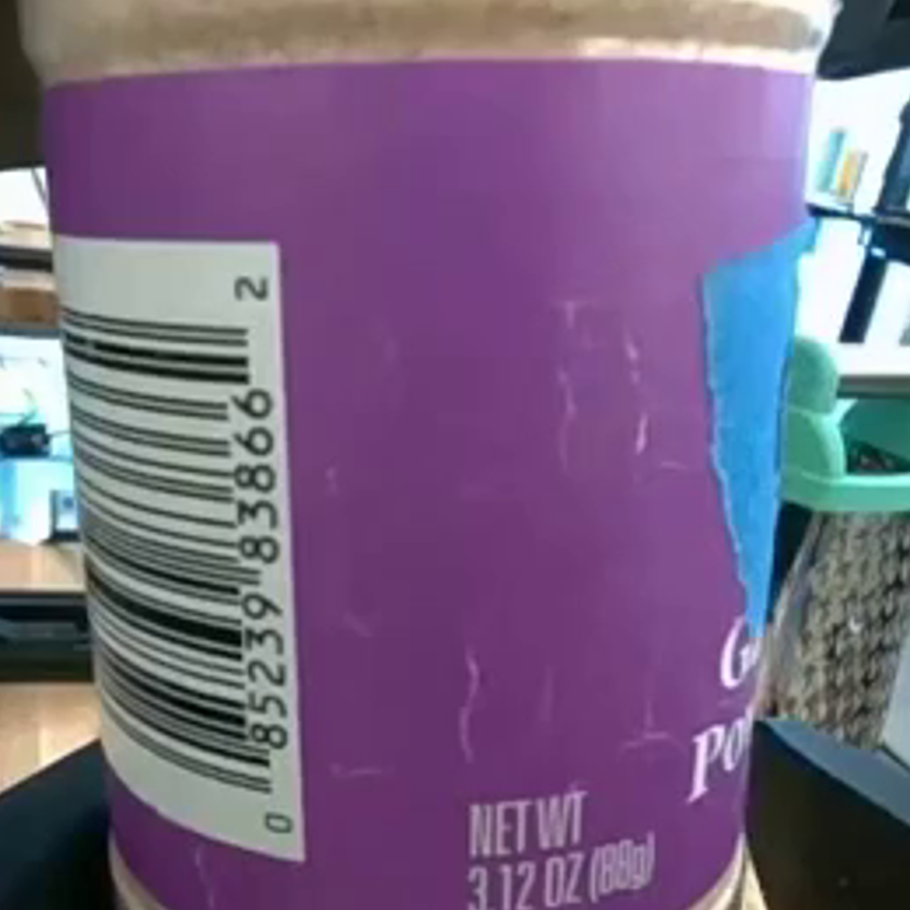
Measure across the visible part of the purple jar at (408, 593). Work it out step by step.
Real size ≈ 4.0 cm
Endpoints: (92, 593), (740, 593)
Apparent size = 740 - 92 = 648 px
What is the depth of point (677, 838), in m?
0.072
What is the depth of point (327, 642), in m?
0.064
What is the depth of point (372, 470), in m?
0.060
